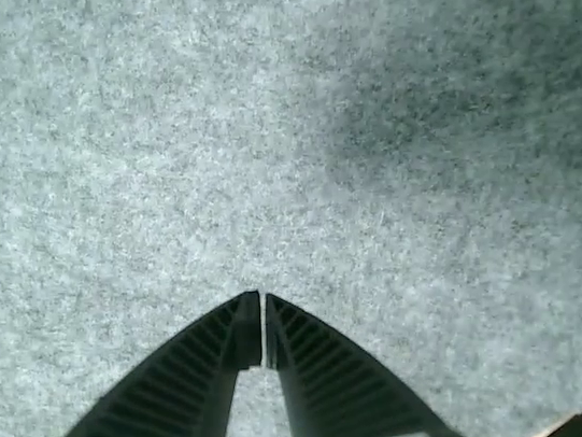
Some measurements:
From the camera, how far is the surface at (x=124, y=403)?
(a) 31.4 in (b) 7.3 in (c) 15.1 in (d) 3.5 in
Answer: (d)
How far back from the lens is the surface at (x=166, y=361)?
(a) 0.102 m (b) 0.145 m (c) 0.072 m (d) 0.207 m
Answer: (a)
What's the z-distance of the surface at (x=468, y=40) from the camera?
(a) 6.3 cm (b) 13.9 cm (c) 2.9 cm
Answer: (b)
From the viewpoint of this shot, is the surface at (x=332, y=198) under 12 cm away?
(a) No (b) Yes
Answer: (a)
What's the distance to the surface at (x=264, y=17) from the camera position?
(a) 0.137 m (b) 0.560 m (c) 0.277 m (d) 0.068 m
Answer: (a)
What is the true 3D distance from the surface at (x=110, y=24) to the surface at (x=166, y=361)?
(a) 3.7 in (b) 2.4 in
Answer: (a)
